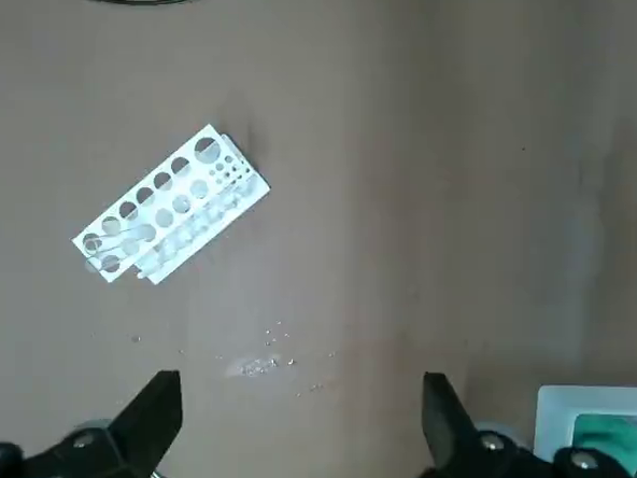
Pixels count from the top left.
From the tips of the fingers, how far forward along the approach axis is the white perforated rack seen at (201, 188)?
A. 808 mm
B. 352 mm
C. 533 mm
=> B. 352 mm
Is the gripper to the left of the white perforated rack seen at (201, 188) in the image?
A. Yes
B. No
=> B. No
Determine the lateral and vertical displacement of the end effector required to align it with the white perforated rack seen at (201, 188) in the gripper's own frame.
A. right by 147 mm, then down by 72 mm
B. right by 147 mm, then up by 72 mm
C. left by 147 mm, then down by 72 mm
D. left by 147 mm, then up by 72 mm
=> D. left by 147 mm, then up by 72 mm
